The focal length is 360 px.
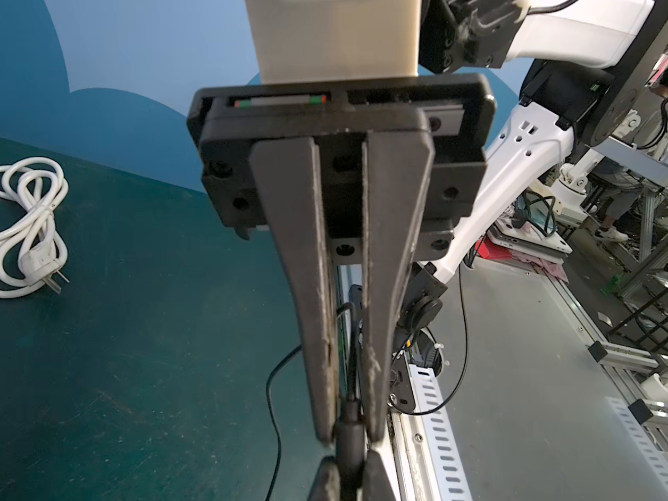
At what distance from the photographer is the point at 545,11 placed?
9.40 inches

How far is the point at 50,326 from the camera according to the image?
14.31 inches

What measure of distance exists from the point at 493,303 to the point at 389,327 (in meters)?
0.626

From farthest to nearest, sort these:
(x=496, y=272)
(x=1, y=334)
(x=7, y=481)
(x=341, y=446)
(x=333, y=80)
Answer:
(x=496, y=272) > (x=1, y=334) > (x=7, y=481) > (x=333, y=80) > (x=341, y=446)

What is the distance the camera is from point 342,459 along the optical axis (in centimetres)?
8.7

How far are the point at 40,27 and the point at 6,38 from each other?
0.050 meters

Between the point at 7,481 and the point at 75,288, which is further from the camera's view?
the point at 75,288

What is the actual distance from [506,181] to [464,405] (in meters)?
0.273

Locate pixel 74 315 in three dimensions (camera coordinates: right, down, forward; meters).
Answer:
(-0.264, 0.062, 0.378)

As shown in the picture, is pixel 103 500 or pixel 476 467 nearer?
pixel 103 500

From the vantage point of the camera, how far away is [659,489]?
1.532 ft

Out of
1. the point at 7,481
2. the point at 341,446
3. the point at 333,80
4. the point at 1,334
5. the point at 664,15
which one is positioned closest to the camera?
the point at 341,446

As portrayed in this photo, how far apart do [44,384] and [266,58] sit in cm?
35.8

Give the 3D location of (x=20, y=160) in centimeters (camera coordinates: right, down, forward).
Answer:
(-43.4, -11.8, 52.0)

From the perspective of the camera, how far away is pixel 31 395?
0.315m

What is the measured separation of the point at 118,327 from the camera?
385mm

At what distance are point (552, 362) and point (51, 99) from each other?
2.879 ft

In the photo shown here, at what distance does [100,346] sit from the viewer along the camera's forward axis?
0.364 metres

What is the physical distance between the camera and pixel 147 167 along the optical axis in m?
0.615

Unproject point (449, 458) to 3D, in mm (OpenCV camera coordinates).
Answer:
(132, 222, 398)

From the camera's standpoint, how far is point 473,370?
0.511 m

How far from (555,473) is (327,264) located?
500 mm

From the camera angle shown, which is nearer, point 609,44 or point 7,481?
point 7,481
